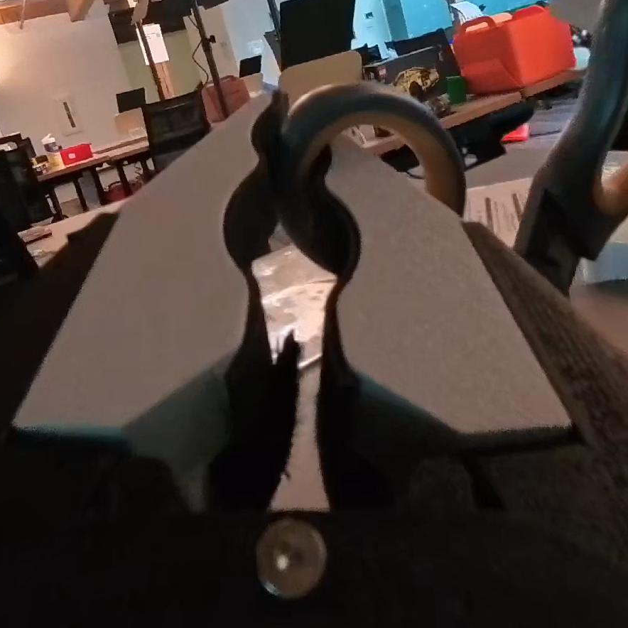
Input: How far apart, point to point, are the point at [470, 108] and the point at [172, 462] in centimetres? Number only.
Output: 227.0
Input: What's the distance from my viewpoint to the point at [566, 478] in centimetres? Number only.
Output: 6.7
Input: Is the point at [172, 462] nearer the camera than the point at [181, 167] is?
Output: Yes.
